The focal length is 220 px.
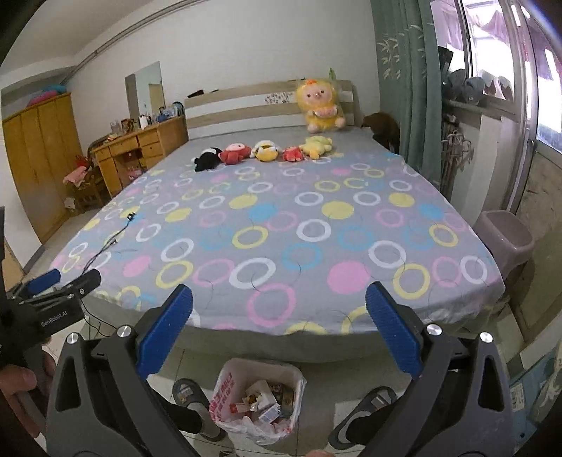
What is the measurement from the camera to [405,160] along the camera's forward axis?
1.34 metres

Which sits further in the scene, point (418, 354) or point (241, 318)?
point (241, 318)

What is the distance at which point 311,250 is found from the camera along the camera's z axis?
559 mm

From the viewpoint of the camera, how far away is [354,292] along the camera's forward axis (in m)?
0.43

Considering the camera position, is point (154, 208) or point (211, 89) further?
point (211, 89)

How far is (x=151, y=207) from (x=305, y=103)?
1.50m

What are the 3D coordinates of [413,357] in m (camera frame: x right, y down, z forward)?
(0.052, 0.052, 0.062)

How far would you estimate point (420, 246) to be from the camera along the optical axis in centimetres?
51.3

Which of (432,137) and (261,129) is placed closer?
(432,137)

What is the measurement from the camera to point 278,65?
1.74m

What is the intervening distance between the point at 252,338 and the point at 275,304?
0.295 feet

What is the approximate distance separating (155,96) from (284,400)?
2936mm

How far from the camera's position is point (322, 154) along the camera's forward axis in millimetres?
1224

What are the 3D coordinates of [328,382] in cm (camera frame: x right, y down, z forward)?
(16.8, 56.3, 61.3)

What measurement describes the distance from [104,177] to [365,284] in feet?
9.59

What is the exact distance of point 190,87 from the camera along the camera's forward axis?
1.88m

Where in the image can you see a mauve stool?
[505,235]

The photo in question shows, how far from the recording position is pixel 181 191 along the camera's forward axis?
98.8cm
